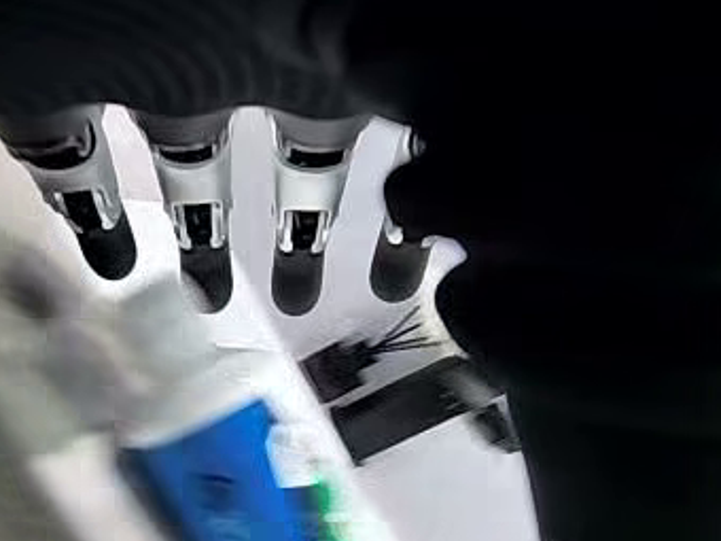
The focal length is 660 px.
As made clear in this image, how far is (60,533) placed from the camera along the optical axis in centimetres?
15.0

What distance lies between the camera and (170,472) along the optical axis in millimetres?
160

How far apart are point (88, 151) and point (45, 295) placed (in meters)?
0.063

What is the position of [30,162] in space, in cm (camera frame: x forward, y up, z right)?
(12.1, 2.0, -6.1)

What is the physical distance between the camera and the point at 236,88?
0.081m

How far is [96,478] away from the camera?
0.159 meters

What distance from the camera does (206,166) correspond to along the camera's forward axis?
14.3cm

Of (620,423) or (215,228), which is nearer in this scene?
(620,423)

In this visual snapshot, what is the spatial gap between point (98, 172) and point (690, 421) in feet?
0.371

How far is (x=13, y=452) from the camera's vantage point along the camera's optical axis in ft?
0.483

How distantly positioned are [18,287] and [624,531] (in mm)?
152

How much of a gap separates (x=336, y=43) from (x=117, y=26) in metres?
0.023

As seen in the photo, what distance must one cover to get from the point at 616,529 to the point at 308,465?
0.389ft

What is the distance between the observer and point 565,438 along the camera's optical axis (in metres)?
0.063

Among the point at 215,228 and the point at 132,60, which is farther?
the point at 215,228

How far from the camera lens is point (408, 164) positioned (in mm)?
72

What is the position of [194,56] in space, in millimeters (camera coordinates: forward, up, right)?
(75, 23, -18)

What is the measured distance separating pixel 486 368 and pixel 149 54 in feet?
0.160

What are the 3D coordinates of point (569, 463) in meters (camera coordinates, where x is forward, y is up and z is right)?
(0.064, -0.018, 0.020)

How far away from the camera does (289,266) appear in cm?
16.5

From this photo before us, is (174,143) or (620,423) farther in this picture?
(174,143)
